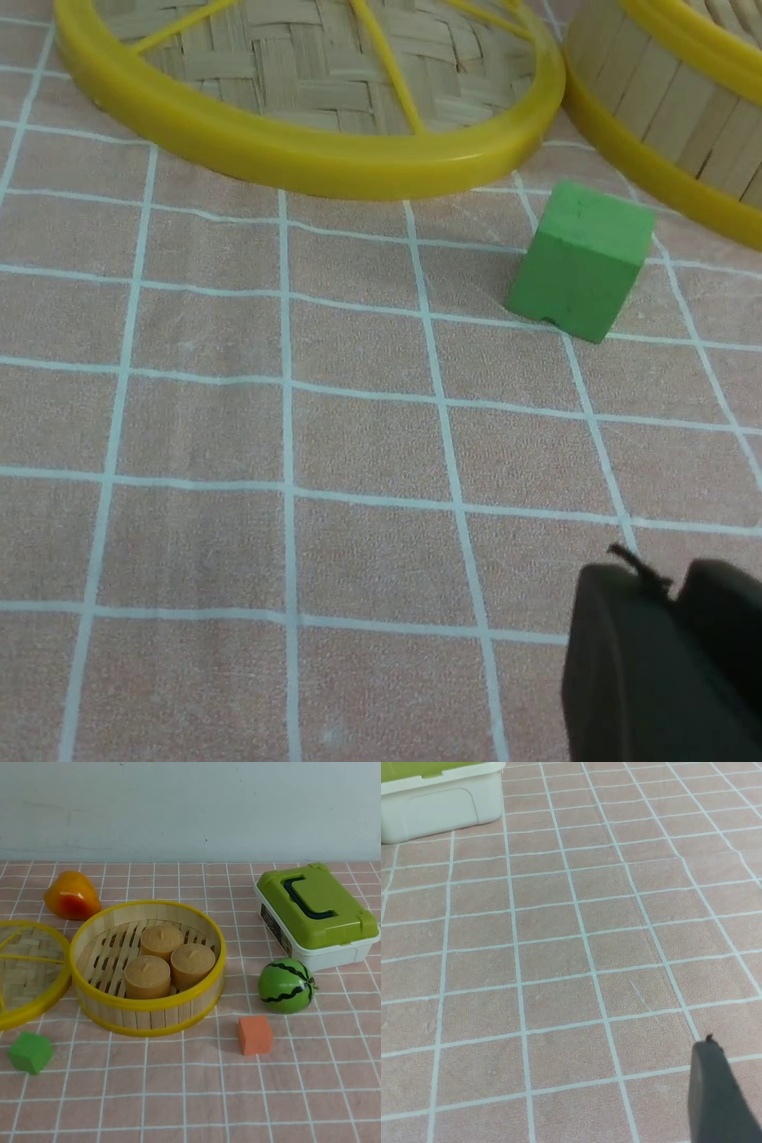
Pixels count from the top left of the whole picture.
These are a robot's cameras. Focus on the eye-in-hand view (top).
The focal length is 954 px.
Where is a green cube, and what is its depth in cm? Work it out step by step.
Location: (582, 258)
Opposite edges: (555, 324), (612, 196)
Apparent span = sqrt((612 - 555)^2 + (324 - 196)^2) = 140 px
Physical span ≈ 4.9 cm
Depth = focal length * physical span / apparent span = 954 * 4.9 / 140 = 33.4 cm
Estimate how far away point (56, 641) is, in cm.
23.2
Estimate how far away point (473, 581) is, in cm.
26.5
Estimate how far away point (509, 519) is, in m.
0.282
